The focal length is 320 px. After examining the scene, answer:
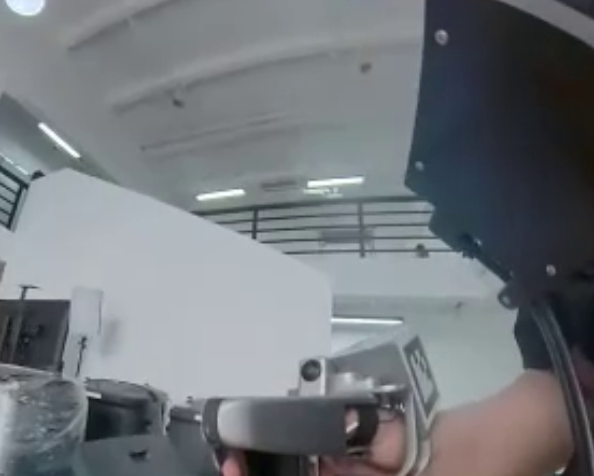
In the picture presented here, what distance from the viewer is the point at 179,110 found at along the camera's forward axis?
7280 millimetres

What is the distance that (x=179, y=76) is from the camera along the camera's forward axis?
6432 mm

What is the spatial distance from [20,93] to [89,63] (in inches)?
69.14

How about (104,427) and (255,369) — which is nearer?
(104,427)

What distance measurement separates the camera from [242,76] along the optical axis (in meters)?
6.704

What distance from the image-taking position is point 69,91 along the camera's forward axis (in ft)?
19.170

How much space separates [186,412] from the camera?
1.741m

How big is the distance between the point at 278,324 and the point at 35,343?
108.51 inches

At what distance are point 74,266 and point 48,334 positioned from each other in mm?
1235

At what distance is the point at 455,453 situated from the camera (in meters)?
0.259

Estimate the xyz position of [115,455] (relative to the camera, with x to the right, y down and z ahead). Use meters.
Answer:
(-0.651, 0.845, 0.930)

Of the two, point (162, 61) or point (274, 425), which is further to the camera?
point (162, 61)

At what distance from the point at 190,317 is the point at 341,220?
11.788ft

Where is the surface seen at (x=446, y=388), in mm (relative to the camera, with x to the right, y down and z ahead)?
(2634, 2339, 5264)

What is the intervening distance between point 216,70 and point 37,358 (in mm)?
6212

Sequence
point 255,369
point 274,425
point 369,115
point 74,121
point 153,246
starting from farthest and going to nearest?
point 369,115 → point 74,121 → point 153,246 → point 255,369 → point 274,425

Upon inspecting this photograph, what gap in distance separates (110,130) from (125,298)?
561.8cm

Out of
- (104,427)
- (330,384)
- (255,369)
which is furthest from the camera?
(255,369)

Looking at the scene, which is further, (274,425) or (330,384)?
(330,384)

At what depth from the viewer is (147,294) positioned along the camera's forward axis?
339.4cm

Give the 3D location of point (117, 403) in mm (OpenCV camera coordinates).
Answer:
(-1198, 1159, 1819)

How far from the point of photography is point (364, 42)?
6.091 metres

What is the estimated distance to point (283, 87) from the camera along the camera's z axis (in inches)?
275.30
